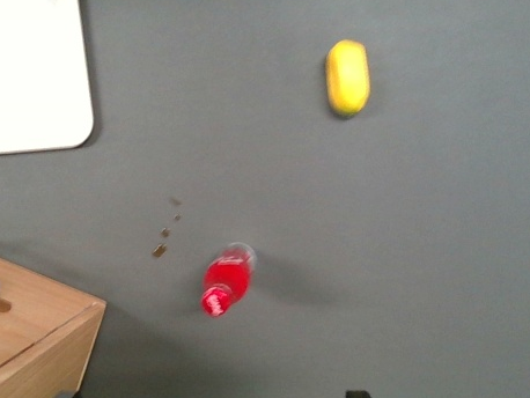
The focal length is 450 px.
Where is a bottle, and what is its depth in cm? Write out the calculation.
Location: (227, 278)
Endpoints: (207, 269), (246, 289)
Size in pixels = sqrt((246 - 207)^2 + (289 - 269)^2) = 44 px
Physical size ≈ 5.0 cm
Depth = focal length * physical size / size in pixels = 450 * 5.0 / 44 = 51.1 cm
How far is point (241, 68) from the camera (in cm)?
57.1
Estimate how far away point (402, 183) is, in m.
0.580
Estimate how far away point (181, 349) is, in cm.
65.4
